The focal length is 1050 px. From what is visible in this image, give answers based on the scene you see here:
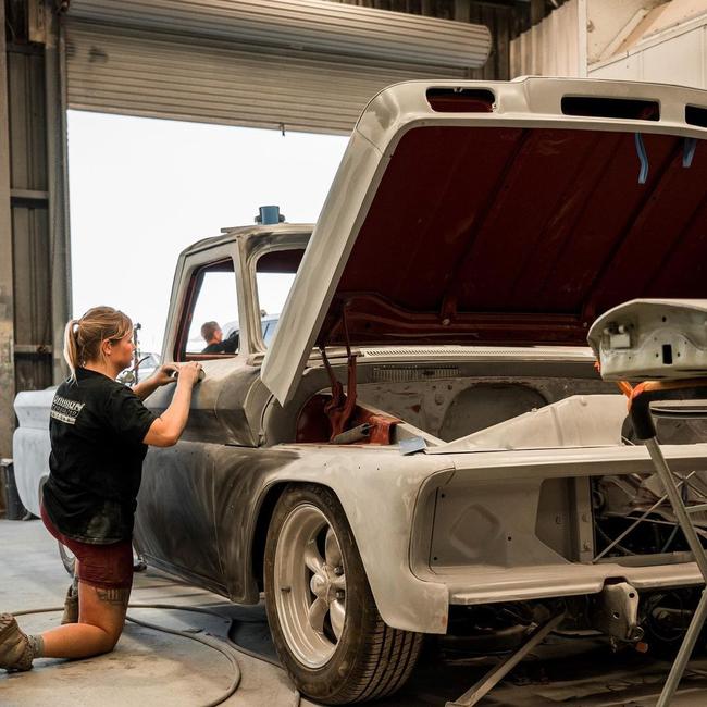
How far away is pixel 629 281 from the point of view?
4.45 metres

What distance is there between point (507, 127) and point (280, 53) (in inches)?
375

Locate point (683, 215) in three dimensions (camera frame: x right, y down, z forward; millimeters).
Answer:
(1322, -551, 4203)

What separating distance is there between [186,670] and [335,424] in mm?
1091

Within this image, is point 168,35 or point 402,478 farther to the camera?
point 168,35

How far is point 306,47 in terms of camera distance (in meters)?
12.4

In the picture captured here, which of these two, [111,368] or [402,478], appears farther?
[111,368]

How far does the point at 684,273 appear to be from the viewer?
4.47m

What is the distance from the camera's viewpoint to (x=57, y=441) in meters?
4.21

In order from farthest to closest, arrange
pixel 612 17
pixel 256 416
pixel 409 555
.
pixel 612 17 → pixel 256 416 → pixel 409 555

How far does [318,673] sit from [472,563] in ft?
2.26

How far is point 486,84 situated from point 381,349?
119cm

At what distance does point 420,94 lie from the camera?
3189 millimetres

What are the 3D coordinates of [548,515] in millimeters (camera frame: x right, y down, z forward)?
(599, 495, 3219)

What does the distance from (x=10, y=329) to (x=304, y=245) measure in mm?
6808

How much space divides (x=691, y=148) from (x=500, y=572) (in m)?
1.65

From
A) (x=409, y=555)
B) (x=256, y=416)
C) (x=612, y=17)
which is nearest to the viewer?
(x=409, y=555)

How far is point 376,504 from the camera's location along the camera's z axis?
304 centimetres

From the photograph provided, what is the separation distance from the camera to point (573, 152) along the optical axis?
12.2 feet

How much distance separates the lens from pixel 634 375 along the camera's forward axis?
2.18 metres

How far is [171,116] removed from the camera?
38.7ft

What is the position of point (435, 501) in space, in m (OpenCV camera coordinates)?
(0.24, 0.43, 3.02)

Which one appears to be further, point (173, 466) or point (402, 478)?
point (173, 466)
